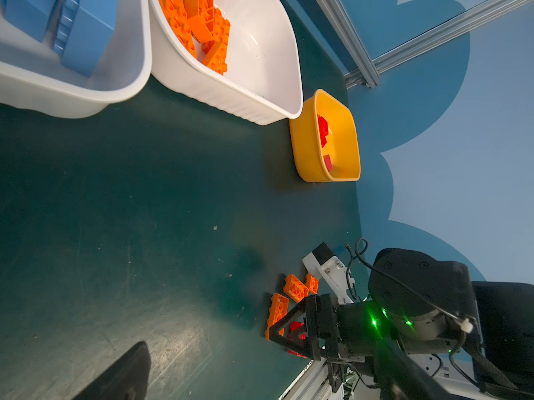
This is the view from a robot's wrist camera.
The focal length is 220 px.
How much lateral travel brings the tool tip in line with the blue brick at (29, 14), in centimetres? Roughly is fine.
Left: 15cm.
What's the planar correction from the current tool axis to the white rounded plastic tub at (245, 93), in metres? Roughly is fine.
Left: 0.02m, then up: 0.09m.
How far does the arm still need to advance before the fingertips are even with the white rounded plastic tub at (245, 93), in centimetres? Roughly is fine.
23cm.
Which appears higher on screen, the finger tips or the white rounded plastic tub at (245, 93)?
The white rounded plastic tub at (245, 93).
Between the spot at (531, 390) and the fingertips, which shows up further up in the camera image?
The fingertips.
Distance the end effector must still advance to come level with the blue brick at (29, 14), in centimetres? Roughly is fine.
12cm.
